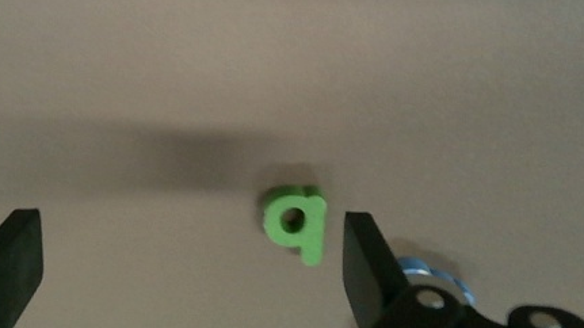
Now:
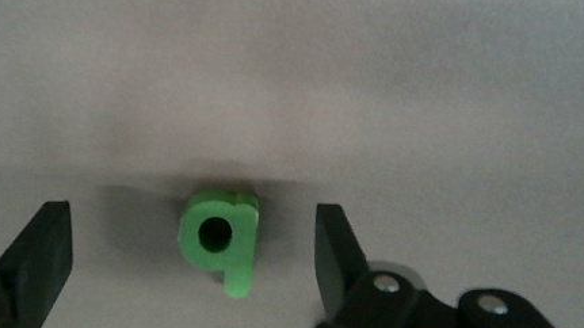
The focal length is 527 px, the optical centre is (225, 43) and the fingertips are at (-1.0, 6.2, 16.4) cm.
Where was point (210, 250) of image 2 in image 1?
[289, 231]
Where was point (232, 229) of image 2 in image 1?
[305, 215]
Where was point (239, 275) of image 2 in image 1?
[312, 249]
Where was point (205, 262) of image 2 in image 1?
[285, 240]
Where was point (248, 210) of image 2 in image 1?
[317, 200]
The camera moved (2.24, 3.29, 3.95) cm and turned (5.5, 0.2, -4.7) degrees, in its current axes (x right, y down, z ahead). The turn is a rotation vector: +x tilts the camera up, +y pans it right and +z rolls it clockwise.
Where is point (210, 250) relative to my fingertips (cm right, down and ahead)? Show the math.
In image 1: (289, 231)
Lens distortion: small
With the camera's turn undone = (289, 231) rotated by (-5.5, -0.2, 4.7) degrees = (271, 295)
Shift in x = 271 - 210 = 61 px
Pixels from centre = 271 - 225 = 46 px
Depth = (focal length * move right - pixels from centre * move ahead) / shift = (527 * 2.24 - 46 * 3.95) / 61 = (1180.48 - 181.7) / 61 = 998.78 / 61 = 16.4 cm
Right of the camera = (x - centre x) * depth / focal length = (210 - 225) * 16.4 / 527 = -0.5 cm
Down from the camera = (y - centre y) * depth / focal length = (250 - 43) * 16.4 / 527 = 6.4 cm
Offset = (right, down, depth) - fingertips = (-0.5, 6.4, 16.4) - (-1.0, 6.2, 16.4) = (0.5, 0.2, 0.0) cm
Between the fingers? yes
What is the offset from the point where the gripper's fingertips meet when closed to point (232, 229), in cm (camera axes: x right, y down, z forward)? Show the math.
In image 1: (305, 215)
Lens distortion: small
With the camera's turn undone = (305, 215) rotated by (-5.5, -0.2, 4.7) degrees = (289, 279)
Shift in x = 289 - 232 = 57 px
Pixels from centre = 289 - 225 = 64 px
Depth = (focal length * move right - pixels from centre * move ahead) / shift = (527 * 2.24 - 64 * 3.95) / 57 = (1180.48 - 252.8) / 57 = 927.68 / 57 = 16.3 cm
Right of the camera = (x - centre x) * depth / focal length = (232 - 225) * 16.3 / 527 = 0.2 cm
Down from the camera = (y - centre y) * depth / focal length = (229 - 43) * 16.3 / 527 = 5.8 cm
Offset = (right, down, depth) - fingertips = (0.2, 5.8, 16.3) - (-1.0, 6.2, 16.4) = (1.2, -0.4, -0.1) cm
Between the fingers? yes
